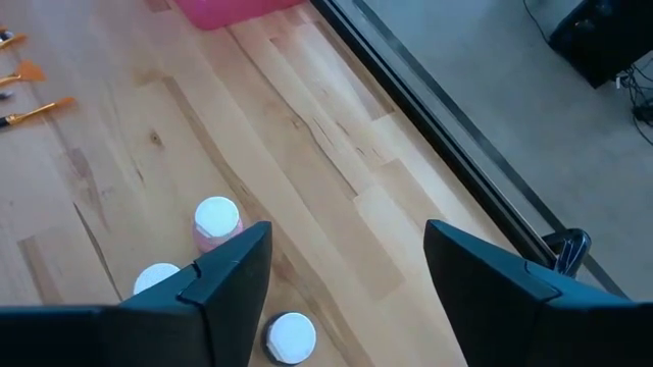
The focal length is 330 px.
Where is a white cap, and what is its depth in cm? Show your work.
Pixel: (291, 332)
Endpoints: (267, 338), (315, 338)
Size in pixels = 315 - 267 = 48 px
Real size ≈ 2.7 cm
Distance = focal length × real size / size in pixels = 330 × 2.7 / 48 = 18.6 cm
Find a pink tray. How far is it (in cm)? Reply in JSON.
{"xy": [211, 14], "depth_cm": 40.2}
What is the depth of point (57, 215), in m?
0.273
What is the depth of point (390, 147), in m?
0.395
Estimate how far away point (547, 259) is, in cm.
36.3
